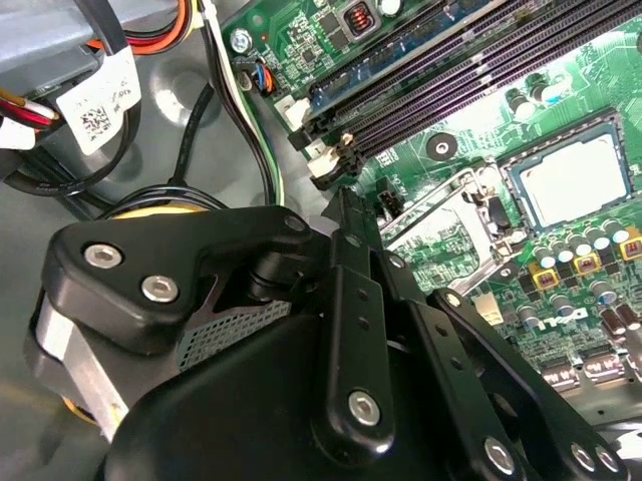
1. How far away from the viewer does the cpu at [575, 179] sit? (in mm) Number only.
155
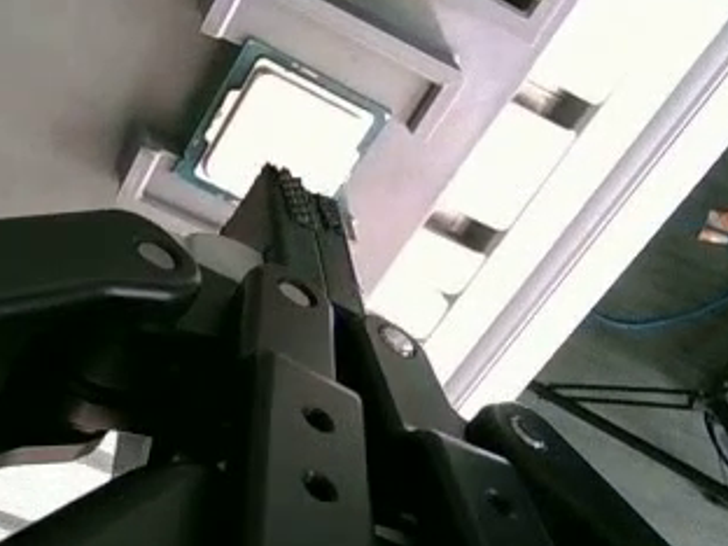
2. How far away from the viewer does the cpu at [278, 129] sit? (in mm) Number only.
210
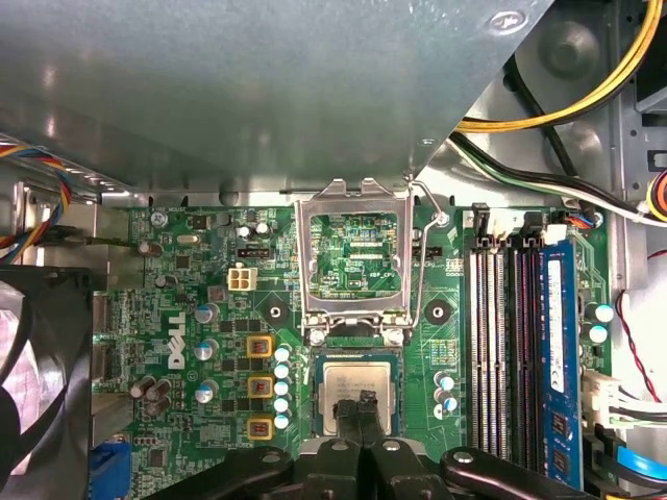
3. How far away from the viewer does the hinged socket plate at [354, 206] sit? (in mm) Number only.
169
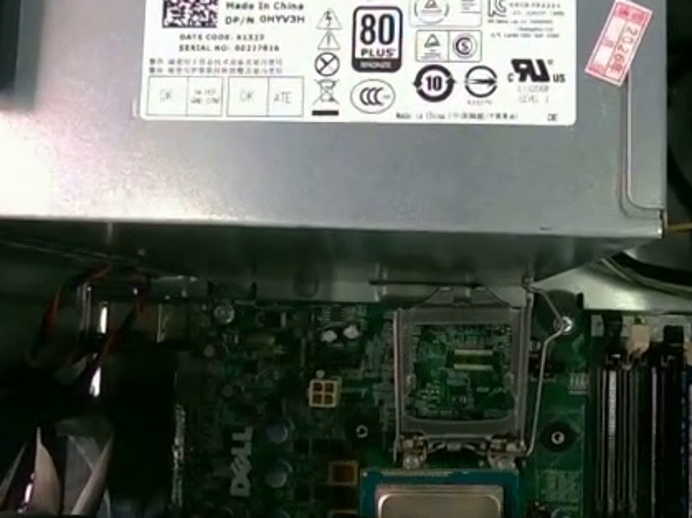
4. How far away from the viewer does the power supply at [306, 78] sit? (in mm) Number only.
119
